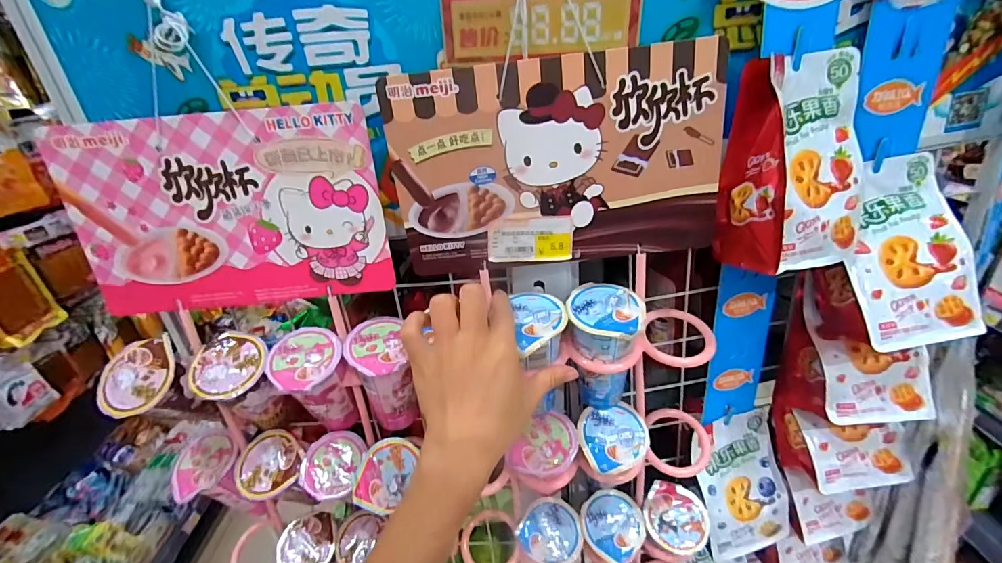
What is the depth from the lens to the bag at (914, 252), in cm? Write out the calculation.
Opposite edges: (889, 157), (925, 345)
Physical size across the line of sight ≈ 15.8 cm
Apparent size = sqrt((925 - 889)^2 + (345 - 157)^2) = 191 px
Focal length ≈ 440 px
Depth = focal length * physical size / apparent size = 440 * 15.8 / 191 = 36.4 cm
